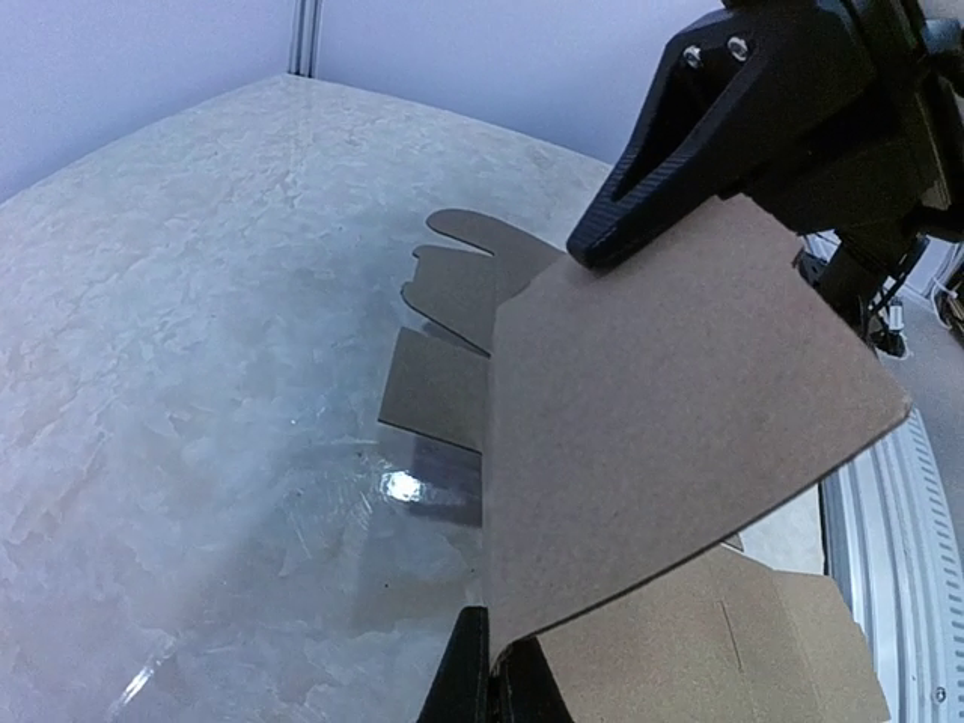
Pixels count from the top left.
**Distance, please: fingertips to the cardboard located at (731,640). Roughly is fine.**
167 mm

